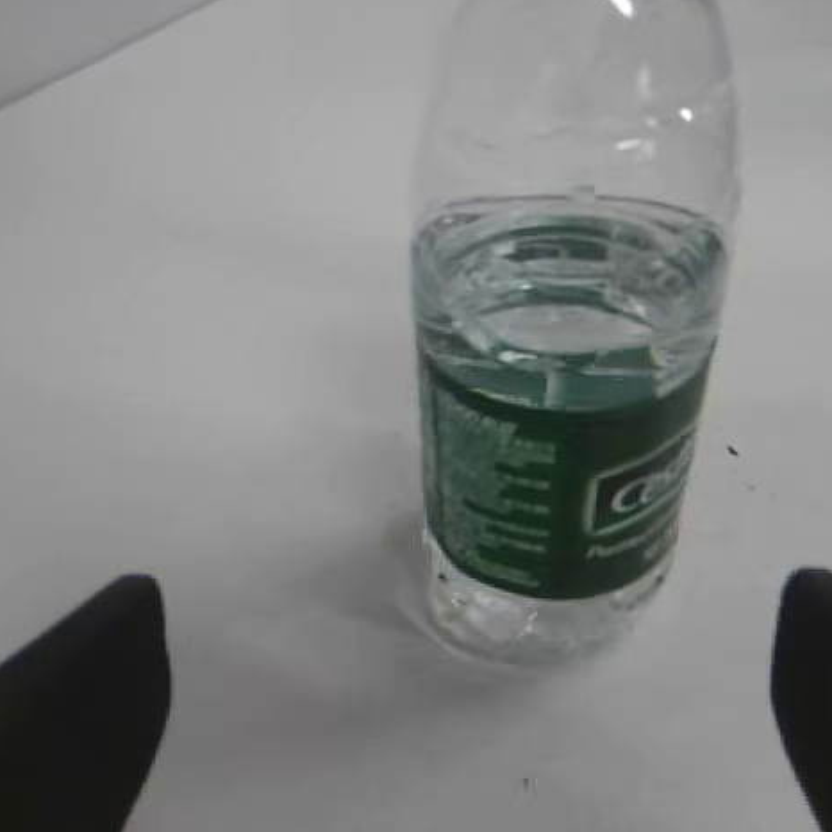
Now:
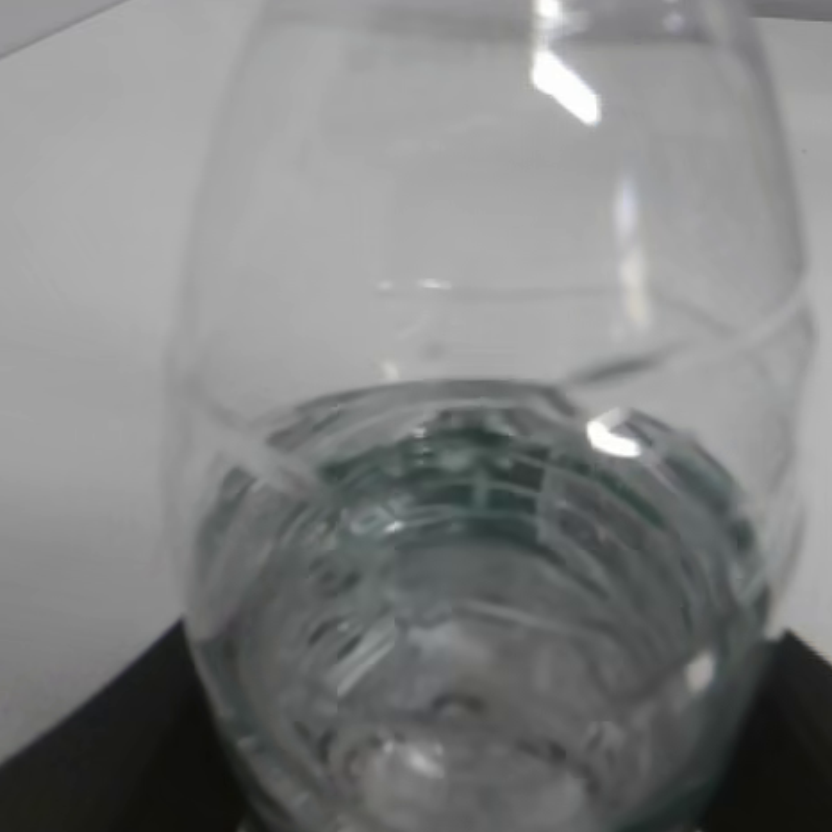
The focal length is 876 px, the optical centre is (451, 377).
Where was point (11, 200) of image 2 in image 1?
[184, 136]
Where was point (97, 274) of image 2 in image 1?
[258, 190]
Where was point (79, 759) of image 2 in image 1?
on the gripper
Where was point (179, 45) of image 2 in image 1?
[303, 12]
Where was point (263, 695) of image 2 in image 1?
on the gripper
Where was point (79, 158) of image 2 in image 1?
[233, 104]
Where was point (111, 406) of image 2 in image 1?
[281, 279]
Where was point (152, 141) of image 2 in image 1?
[289, 91]
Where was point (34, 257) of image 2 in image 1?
[209, 178]
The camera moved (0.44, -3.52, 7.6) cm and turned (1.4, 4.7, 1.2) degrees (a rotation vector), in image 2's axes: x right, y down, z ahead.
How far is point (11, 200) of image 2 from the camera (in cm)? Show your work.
In image 1: (184, 136)
Lens distortion: small
Corrected for the turn = (184, 136) rotated by (-1.4, -4.7, -1.2) degrees = (100, 159)
Parallax in x = 100 - 11 = 89 px
Pixels from centre = 100 - 451 = -351 px
Depth = (focal length × move right - pixels from centre × move ahead) / parallax = (876 × 0.44 - (-351) × 7.6) / 89 = (385.44 - (-2667.6)) / 89 = 3053.04 / 89 = 34.3 cm
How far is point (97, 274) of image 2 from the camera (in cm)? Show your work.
In image 1: (258, 190)
Lens distortion: small
Corrected for the turn = (258, 190) rotated by (-1.4, -4.7, -1.2) degrees = (178, 213)
Parallax in x = 178 - 97 = 81 px
Pixels from centre = 178 - 451 = -273 px
Depth = (focal length × move right - pixels from centre × move ahead) / parallax = (876 × 0.44 - (-273) × 7.6) / 81 = (385.44 - (-2074.8)) / 81 = 2460.24 / 81 = 30.4 cm
